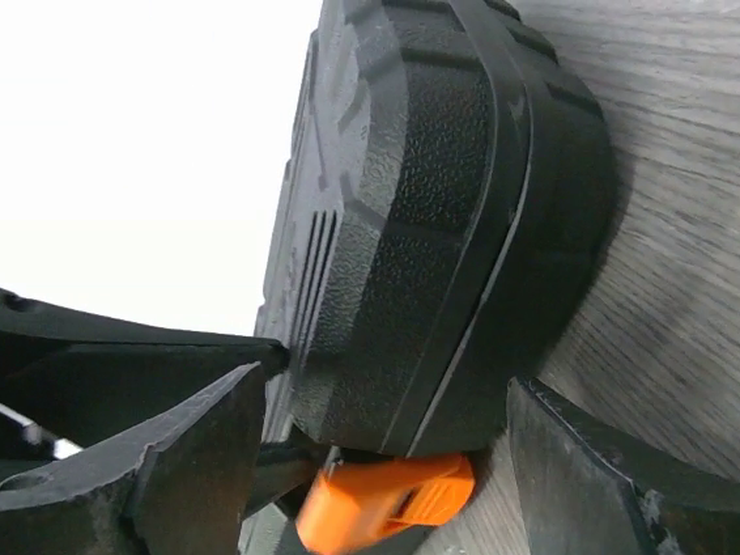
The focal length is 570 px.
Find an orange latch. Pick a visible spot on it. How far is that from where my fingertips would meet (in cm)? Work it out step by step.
Where the fingertips would meet: at (383, 380), depth ~ 14.9 cm
Orange latch: at (370, 498), depth ~ 17.1 cm
Ahead = object depth - fingertip depth = 17.1 - 14.9 = 2.2 cm
Right of the fingertips ~ -0.4 cm
Down from the fingertips ~ 3.8 cm
Distance = sqrt(ahead**2 + right**2 + down**2) = sqrt(2.2**2 + (-0.4)**2 + 3.8**2) = 4.4 cm
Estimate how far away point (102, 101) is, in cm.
61.1
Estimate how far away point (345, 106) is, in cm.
13.8
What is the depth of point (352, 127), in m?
0.13
